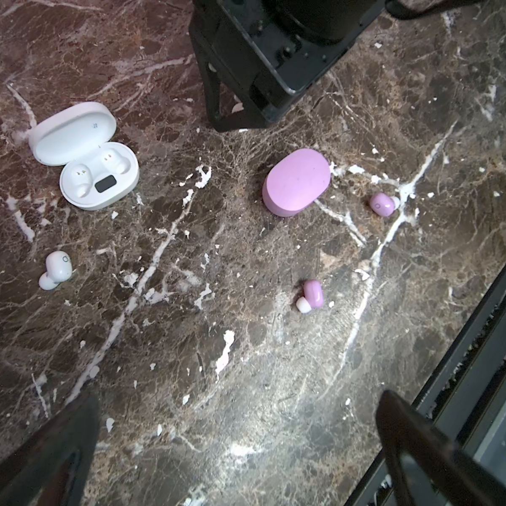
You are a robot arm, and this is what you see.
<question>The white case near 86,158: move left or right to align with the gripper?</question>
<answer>Right.</answer>
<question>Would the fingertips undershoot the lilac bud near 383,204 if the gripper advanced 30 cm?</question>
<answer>No.</answer>
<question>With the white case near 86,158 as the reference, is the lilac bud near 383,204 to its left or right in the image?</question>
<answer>Right.</answer>
